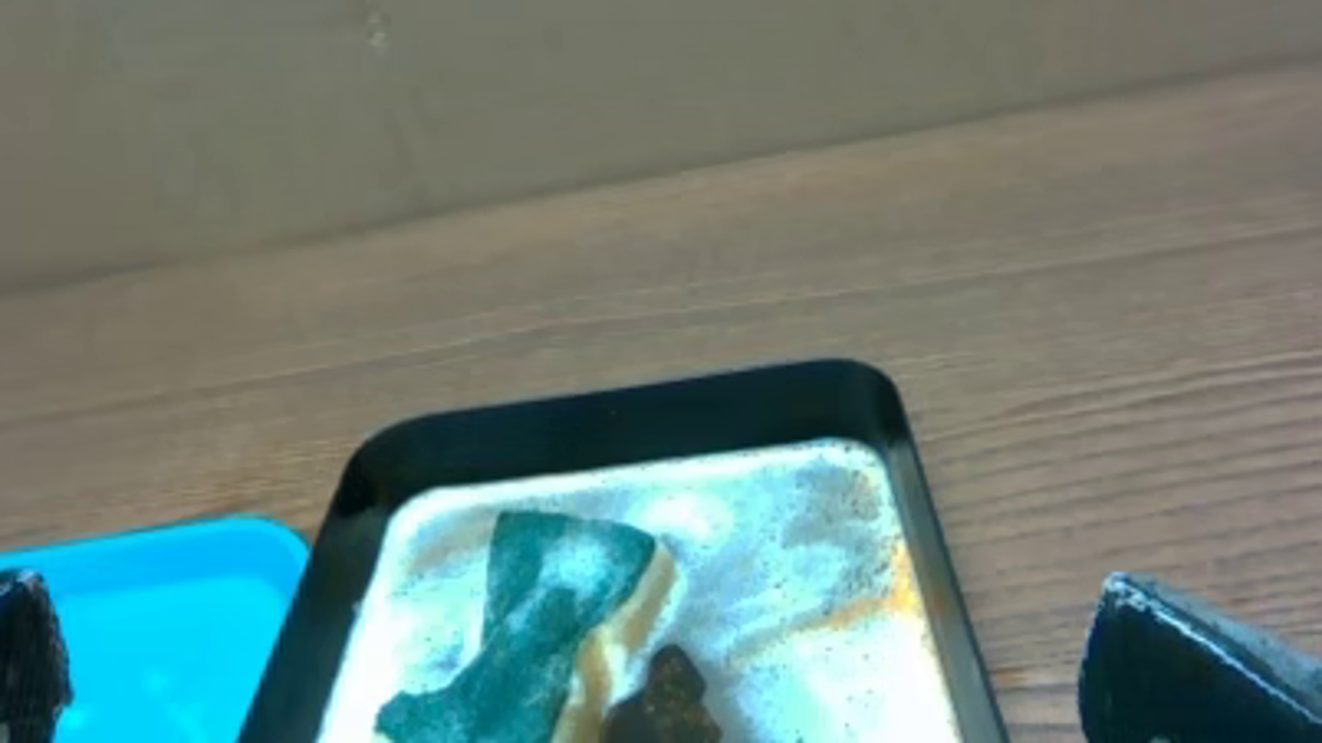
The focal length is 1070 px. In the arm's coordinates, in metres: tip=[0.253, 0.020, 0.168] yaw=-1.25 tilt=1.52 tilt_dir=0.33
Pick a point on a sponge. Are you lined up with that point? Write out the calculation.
Sponge: pixel (491, 738)
Going straight down, the gripper lands: below the picture
Error right in the picture ≈ -0.053 m
Error up in the picture ≈ 0.109 m
Picture right, in the arm's axes = (cos(yaw), sin(yaw)) = (cos(-1.25), sin(-1.25)) = (0.315, -0.949)
Picture up, in the arm's axes = (-sin(yaw), cos(yaw)) = (0.949, 0.315)
Move = error right · picture right + error up · picture up = -0.053 · (0.315, -0.949) + 0.109 · (0.949, 0.315) = (0.087, 0.085) m
New position = tip + move = (0.253, 0.020) + (0.087, 0.085) = (0.340, 0.105) m
Length of the move = √(0.087² + 0.085²) = 0.122 m
Lined up (within 0.02 m)? 0.122 ≥ 0.02, so no
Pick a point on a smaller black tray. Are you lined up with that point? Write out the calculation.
Smaller black tray: pixel (777, 406)
Going straight down, the gripper lands: below the picture
Error right in the picture ≈ 0.038 m
Error up in the picture ≈ 0.232 m
Picture right, in the arm's axes = (cos(yaw), sin(yaw)) = (cos(-1.25), sin(-1.25)) = (0.315, -0.949)
Picture up, in the arm's axes = (-sin(yaw), cos(yaw)) = (0.949, 0.315)
Move = error right · picture right + error up · picture up = 0.038 · (0.315, -0.949) + 0.232 · (0.949, 0.315) = (0.232, 0.037) m
New position = tip + move = (0.253, 0.020) + (0.232, 0.037) = (0.485, 0.057) m
Length of the move = √(0.232² + 0.037²) = 0.235 m
Lined up (within 0.02 m)? 0.235 ≥ 0.02, so no
